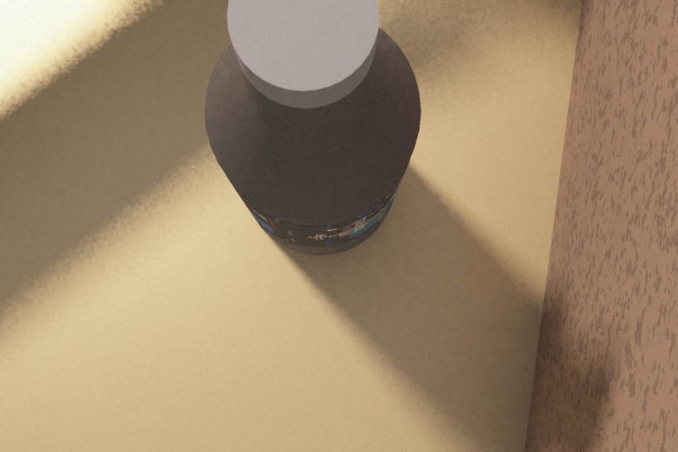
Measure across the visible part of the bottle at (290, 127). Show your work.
Actual size ≈ 5.8 cm
Opposite edges: (205, 127), (419, 127)
Size in the image = 419 - 205 = 214 px
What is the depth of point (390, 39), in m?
0.32
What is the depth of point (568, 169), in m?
0.44
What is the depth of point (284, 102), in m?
0.24
